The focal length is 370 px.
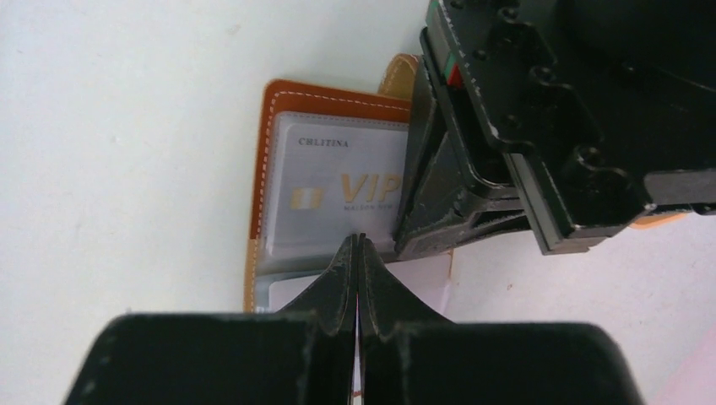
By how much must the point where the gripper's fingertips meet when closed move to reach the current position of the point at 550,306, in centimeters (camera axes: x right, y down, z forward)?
(13.9, 5.9, 11.4)

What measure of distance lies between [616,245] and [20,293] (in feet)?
1.10

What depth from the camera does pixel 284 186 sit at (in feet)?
0.41

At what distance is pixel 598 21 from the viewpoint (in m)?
0.07

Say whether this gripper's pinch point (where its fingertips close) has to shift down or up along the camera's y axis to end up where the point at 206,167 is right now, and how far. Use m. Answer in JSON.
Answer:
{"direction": "up", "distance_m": 0.029}

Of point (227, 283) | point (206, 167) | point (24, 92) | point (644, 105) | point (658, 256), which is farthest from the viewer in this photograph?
point (658, 256)

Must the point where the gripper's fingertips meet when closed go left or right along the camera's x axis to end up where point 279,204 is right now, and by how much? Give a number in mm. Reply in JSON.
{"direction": "left", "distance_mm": 27}

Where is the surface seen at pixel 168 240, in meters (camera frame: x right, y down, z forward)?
(-0.067, 0.013, 0.126)

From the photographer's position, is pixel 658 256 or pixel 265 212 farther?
pixel 658 256

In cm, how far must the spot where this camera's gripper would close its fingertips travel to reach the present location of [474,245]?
7.9

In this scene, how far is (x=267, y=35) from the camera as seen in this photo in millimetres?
113

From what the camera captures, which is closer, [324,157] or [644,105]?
[644,105]

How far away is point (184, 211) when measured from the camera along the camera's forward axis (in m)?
0.12

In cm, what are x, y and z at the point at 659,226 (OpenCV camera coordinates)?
(24.1, 1.9, 29.0)

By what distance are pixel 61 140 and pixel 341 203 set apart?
0.09m

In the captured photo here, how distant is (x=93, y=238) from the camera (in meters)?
0.12

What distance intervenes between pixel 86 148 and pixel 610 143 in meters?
0.13

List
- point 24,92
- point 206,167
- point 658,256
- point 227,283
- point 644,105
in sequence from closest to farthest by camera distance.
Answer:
point 644,105
point 24,92
point 206,167
point 227,283
point 658,256

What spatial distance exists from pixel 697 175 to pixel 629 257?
11.06 inches

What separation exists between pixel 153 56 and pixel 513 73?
0.10 meters

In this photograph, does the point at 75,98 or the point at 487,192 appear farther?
the point at 75,98

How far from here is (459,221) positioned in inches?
3.97

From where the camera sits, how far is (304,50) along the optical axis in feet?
0.39

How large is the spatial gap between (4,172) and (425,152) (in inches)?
4.68

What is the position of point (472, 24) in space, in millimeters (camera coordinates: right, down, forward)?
(26, -42, 85)

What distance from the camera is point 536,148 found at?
66 millimetres

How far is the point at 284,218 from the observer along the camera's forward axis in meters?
0.13
